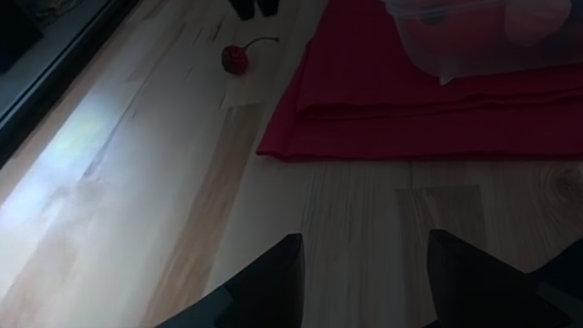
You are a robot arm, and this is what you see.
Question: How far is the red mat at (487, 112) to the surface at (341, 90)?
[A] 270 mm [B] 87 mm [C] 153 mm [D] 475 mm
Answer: [B]

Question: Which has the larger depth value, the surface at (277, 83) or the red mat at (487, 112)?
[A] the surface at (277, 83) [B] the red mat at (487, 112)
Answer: [A]

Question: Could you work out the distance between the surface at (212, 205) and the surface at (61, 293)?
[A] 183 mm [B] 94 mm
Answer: [B]

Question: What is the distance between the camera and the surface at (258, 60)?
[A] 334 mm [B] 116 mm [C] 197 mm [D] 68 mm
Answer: [A]

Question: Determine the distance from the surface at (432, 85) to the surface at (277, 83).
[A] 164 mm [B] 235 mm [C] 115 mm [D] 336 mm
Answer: [C]

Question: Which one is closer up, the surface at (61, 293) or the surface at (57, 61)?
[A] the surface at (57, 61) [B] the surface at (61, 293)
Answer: [B]

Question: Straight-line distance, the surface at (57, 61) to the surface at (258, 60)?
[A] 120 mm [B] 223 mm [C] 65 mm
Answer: [B]

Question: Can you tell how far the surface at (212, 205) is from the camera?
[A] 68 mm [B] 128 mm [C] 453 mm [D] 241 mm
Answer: [D]

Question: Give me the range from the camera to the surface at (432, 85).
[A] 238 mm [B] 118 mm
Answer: [A]

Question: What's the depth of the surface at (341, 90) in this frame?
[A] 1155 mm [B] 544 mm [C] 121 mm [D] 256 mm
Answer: [D]

